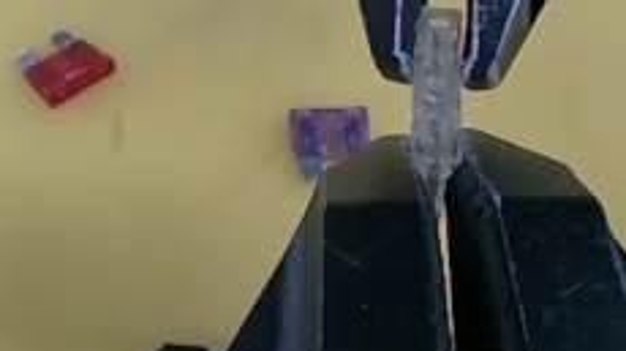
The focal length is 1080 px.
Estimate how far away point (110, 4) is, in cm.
26.6
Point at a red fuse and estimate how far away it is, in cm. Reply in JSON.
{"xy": [69, 74], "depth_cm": 24.5}
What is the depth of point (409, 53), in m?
0.089
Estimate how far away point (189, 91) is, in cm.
25.0
